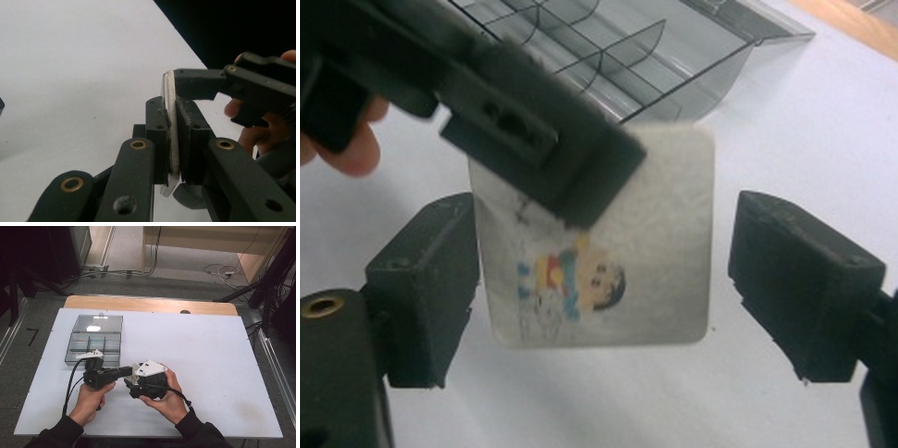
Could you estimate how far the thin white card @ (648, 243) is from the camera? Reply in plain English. The camera is 103 mm from the thin white card @ (648, 243).
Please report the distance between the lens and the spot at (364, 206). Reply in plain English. Somewhere near 188 mm.
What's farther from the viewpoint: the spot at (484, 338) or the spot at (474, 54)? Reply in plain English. The spot at (484, 338).
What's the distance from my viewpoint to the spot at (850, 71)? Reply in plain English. Roughly 312 mm.
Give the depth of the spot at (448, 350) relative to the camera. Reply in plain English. Roughly 77 mm from the viewpoint.
